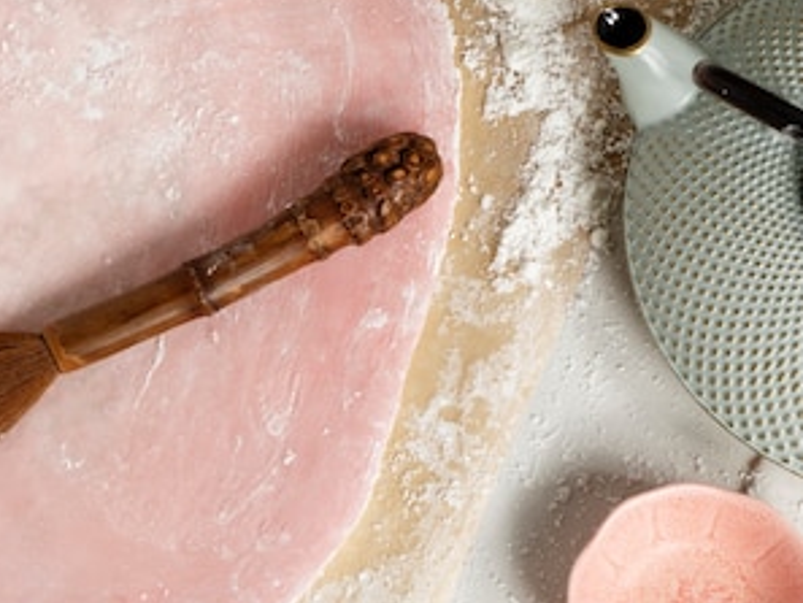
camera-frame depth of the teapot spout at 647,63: 83.0cm
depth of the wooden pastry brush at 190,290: 85.9cm
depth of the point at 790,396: 84.2cm
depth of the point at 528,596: 88.3cm
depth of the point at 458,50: 90.5cm
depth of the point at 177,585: 88.6cm
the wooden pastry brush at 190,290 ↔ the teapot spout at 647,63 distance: 16.3cm
